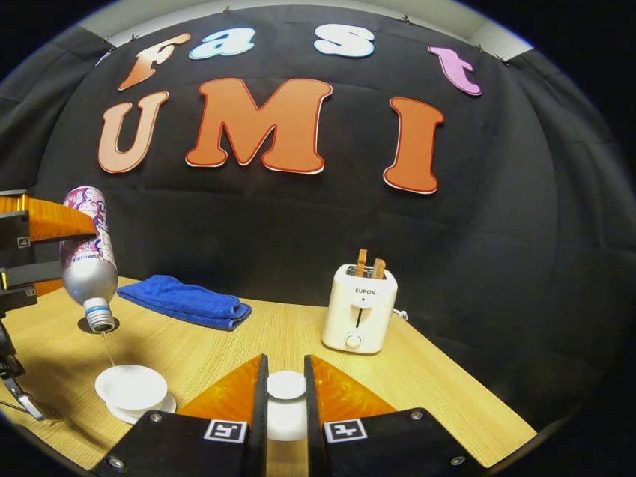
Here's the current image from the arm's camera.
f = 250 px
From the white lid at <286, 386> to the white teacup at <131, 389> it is nineteen centimetres.
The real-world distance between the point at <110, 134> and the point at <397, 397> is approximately one hundred nine centimetres.
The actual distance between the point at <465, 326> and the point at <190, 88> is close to one hundred eighteen centimetres.
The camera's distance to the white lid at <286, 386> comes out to eleven centimetres.
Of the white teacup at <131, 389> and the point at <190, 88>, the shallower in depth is the white teacup at <131, 389>.
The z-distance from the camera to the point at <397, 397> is twenty-seven centimetres.
